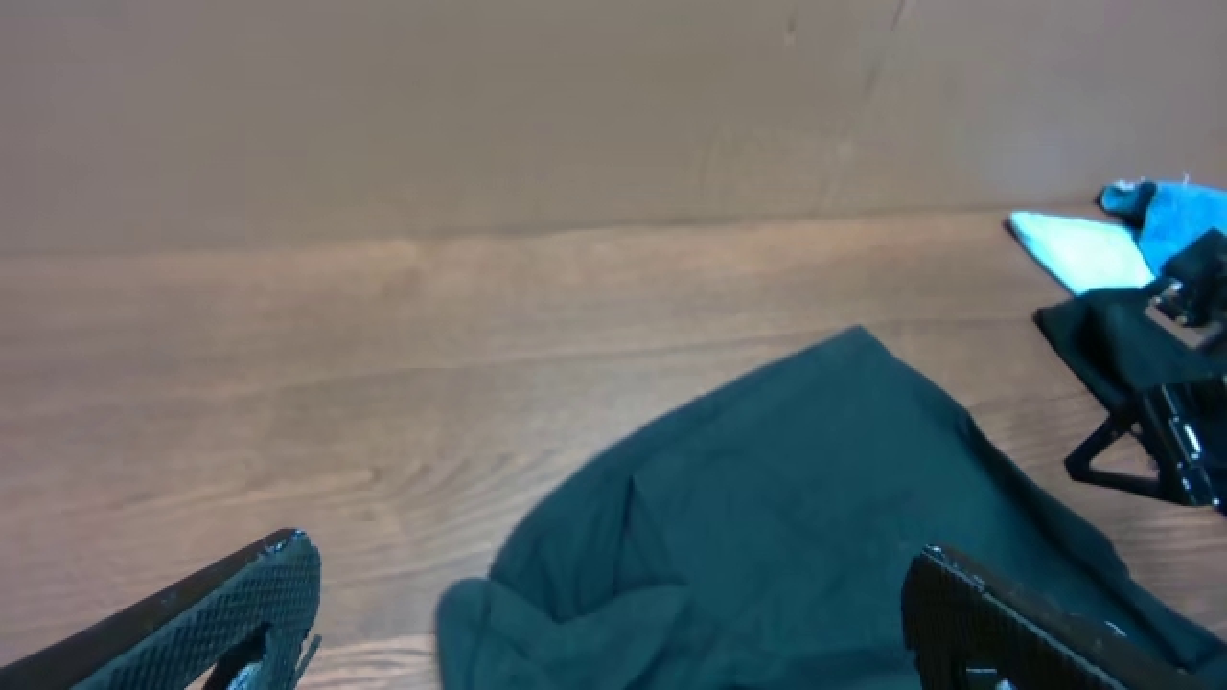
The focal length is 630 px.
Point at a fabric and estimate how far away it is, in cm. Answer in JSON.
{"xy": [1088, 252], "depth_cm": 69.5}
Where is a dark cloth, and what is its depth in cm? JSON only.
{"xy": [700, 572], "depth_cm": 43.6}
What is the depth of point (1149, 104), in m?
0.675
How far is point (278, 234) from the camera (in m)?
0.587
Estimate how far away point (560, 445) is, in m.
0.488
